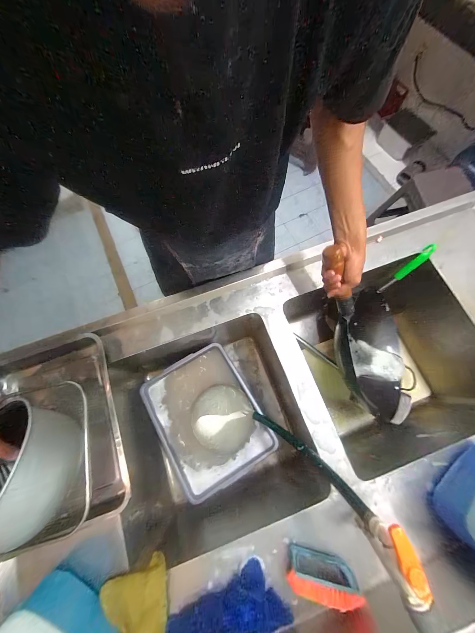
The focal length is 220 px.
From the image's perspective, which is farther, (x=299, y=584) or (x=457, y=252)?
(x=457, y=252)

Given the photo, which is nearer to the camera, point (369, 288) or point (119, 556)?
point (119, 556)

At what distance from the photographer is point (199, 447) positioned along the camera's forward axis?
695mm

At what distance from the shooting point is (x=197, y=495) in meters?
0.645

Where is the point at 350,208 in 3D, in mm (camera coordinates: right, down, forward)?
(213, -202, 418)

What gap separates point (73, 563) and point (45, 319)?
5.004 feet

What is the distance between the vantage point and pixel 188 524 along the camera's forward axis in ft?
2.168

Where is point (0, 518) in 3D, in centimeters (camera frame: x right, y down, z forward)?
(-33.7, 28.7, 31.7)

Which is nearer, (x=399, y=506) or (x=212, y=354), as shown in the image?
(x=399, y=506)

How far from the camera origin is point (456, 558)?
0.392 meters

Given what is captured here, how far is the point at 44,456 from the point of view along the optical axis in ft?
1.226

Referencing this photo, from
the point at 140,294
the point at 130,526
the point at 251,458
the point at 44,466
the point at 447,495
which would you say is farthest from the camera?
the point at 140,294

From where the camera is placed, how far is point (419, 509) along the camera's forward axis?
46.1cm

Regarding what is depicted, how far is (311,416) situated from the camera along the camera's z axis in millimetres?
530

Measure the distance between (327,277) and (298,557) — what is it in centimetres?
56.0

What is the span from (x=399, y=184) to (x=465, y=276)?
1.401 meters

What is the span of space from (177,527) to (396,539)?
64.0cm

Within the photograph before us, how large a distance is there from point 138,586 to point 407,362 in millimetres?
931

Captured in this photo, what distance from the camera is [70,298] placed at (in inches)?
66.57

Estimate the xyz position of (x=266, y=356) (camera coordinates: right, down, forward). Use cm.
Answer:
(11.2, 15.3, 85.0)

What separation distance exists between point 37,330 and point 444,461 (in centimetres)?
201.8

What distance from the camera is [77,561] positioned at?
457 millimetres

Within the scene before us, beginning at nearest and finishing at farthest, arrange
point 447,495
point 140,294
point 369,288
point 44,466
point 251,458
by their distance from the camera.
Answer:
point 44,466
point 447,495
point 251,458
point 369,288
point 140,294
